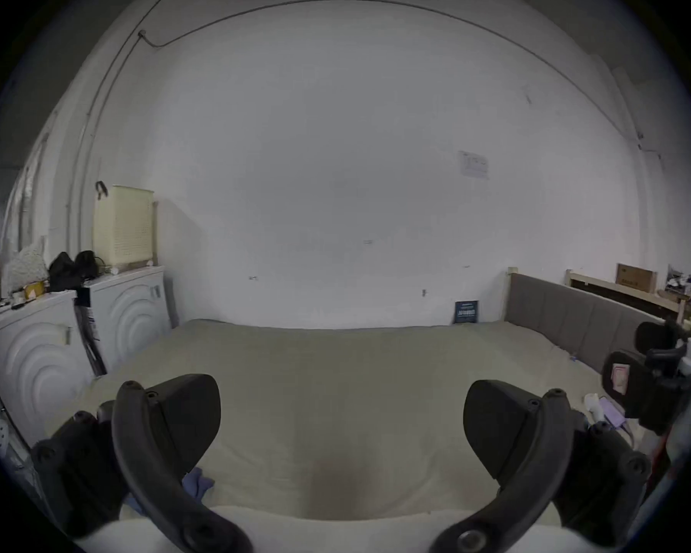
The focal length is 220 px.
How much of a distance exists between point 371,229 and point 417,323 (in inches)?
24.06

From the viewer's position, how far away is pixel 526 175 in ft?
3.590

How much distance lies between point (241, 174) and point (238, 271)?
56.1 cm

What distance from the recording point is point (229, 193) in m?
1.084

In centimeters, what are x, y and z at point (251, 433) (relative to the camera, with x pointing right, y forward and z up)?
(-23.8, 42.3, -39.6)

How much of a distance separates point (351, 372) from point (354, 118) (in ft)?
4.179

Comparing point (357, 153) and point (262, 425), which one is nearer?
point (262, 425)

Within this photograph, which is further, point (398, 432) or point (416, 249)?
point (416, 249)

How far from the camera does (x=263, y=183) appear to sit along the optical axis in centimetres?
108.2

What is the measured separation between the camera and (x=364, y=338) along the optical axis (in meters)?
1.029

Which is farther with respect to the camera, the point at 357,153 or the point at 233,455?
the point at 357,153

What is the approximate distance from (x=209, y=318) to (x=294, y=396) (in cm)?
94.1

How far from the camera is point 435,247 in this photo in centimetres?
116.9

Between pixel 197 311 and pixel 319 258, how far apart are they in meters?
0.876

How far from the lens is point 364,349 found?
0.922m

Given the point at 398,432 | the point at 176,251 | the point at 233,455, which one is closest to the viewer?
the point at 233,455

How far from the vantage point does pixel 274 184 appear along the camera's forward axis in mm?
1086

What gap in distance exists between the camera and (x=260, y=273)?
1165mm

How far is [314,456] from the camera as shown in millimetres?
379

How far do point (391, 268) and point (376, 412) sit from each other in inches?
31.16

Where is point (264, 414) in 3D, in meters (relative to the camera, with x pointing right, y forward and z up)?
(-0.225, 0.499, -0.382)

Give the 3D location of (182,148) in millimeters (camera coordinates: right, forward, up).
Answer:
(-1072, 1008, 843)

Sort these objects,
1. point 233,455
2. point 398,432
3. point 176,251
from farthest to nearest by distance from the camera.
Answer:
point 176,251 > point 398,432 > point 233,455
